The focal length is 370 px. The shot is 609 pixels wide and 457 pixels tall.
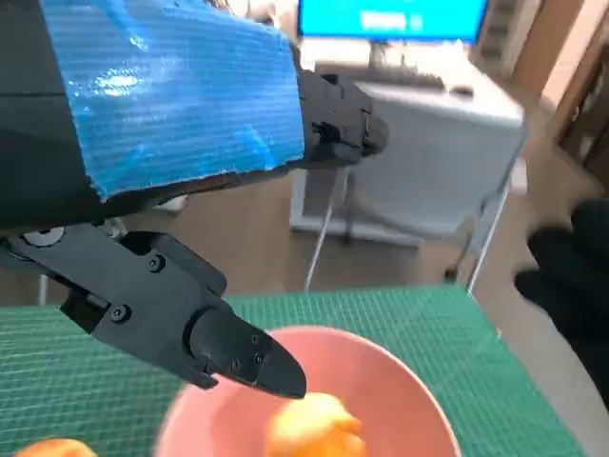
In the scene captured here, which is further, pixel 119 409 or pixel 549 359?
pixel 549 359

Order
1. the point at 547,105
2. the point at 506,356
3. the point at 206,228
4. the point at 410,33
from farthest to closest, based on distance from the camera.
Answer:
the point at 547,105, the point at 206,228, the point at 410,33, the point at 506,356

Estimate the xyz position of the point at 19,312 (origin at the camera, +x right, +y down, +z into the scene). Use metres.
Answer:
(-0.330, 0.095, 0.430)

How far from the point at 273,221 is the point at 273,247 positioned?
19.9 centimetres

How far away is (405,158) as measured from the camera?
102.5cm

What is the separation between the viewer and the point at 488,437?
1.189ft

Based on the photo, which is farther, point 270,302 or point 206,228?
point 206,228

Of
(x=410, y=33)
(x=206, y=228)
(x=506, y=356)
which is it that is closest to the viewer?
(x=506, y=356)

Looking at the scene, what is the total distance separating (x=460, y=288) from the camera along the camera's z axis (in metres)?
0.546

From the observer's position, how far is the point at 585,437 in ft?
3.635

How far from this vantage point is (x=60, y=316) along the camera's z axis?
0.432m

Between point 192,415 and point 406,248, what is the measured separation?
1.584 m

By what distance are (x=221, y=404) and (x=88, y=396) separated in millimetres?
165

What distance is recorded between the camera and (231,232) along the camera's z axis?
166.8 cm

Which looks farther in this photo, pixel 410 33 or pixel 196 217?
pixel 196 217

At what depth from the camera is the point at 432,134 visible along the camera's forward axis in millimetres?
967

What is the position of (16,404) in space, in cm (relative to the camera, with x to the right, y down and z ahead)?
(-26.6, 16.1, 34.3)

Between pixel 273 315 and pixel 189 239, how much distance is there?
1214 millimetres

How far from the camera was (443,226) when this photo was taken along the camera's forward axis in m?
1.134

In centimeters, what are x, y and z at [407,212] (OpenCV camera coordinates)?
(32.0, -5.6, 114.2)

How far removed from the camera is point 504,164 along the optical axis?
963mm

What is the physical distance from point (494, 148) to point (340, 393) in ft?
2.752

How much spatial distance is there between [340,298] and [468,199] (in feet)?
2.375
